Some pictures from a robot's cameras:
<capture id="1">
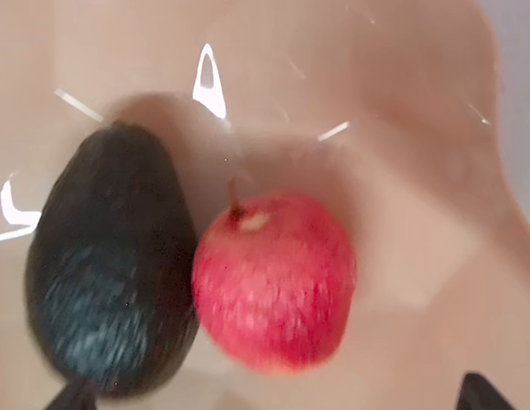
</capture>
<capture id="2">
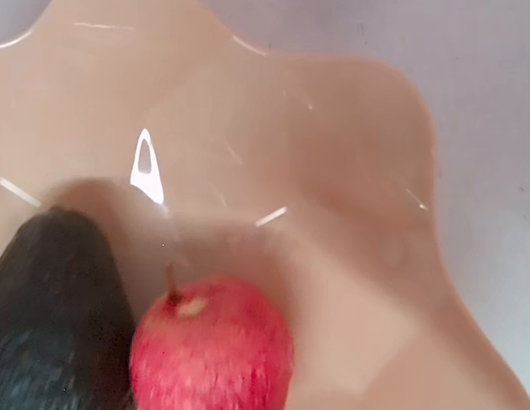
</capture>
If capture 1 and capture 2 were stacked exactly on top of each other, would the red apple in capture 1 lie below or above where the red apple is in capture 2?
above
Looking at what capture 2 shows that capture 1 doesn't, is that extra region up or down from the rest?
up
